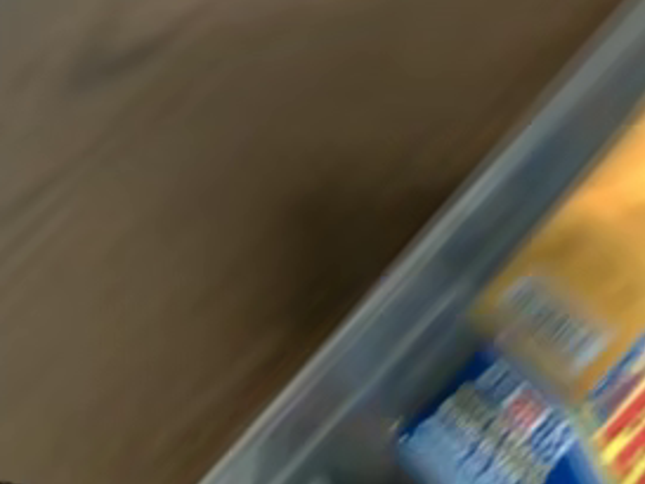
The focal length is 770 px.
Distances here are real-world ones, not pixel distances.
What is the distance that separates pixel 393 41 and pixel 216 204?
0.111m

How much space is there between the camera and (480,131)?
1.047ft

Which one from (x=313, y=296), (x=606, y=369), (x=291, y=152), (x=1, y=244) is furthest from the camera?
(x=1, y=244)

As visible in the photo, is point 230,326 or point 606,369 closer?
point 606,369

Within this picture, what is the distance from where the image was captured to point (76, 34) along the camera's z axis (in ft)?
1.396

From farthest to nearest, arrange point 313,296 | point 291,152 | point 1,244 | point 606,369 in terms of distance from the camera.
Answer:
point 1,244
point 291,152
point 313,296
point 606,369

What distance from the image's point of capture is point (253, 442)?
0.732ft

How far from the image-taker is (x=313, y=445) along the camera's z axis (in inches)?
9.88

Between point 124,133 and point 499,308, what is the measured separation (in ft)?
0.813

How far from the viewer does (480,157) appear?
316 mm

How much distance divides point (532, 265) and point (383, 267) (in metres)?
0.117

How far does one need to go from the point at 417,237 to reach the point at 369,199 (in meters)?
0.028

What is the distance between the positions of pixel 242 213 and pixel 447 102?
10.5 cm

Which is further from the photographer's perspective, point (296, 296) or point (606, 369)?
point (296, 296)

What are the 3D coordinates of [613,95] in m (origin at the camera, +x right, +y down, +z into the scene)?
(0.085, -0.043, 0.218)

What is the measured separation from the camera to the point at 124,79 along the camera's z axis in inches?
15.95

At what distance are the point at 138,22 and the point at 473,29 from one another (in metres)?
0.182

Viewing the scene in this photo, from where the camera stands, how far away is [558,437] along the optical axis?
0.791ft

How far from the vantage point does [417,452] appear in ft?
0.862

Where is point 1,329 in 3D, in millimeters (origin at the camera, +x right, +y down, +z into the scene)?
(-159, 44, 394)

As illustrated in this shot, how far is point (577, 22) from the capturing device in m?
0.314

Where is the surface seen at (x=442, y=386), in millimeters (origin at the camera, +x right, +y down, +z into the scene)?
(43, 51, 268)

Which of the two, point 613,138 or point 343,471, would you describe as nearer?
point 613,138
